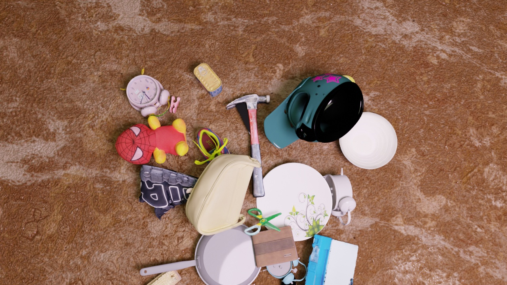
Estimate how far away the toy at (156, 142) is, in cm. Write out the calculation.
Endpoints: (115, 143), (186, 140)
Physical size ~ 21.8 cm
Size in the image = sqrt((186 - 115)**2 + (143 - 140)**2) = 71 px
Focal length ~ 360 px
Distance = focal length * physical size / size in the image = 360 * 21.8 / 71 = 110.5 cm
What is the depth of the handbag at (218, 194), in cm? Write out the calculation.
Endpoints: (231, 154), (208, 235)
Physical size ~ 24.0 cm
Size in the image = sqrt((231 - 208)**2 + (235 - 154)**2) = 84 px
Distance = focal length * physical size / size in the image = 360 * 24.0 / 84 = 102.9 cm
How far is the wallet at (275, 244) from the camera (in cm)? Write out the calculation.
Endpoints: (253, 250), (294, 242)
Physical size ~ 12.0 cm
Size in the image = sqrt((294 - 253)**2 + (250 - 242)**2) = 42 px
Distance = focal length * physical size / size in the image = 360 * 12.0 / 42 = 102.9 cm
